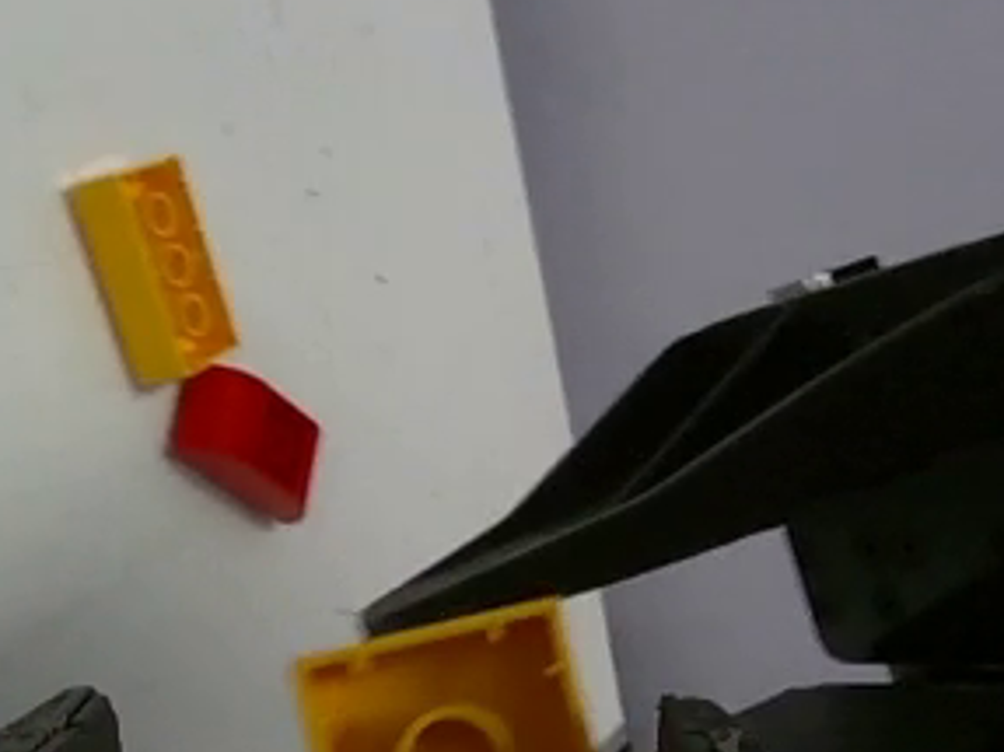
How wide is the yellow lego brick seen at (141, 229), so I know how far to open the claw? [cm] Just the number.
3.6

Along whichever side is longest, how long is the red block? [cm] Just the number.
5.4

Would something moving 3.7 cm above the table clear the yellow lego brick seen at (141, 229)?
Yes

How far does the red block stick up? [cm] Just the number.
2.3

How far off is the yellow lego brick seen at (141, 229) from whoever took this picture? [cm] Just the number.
41.4

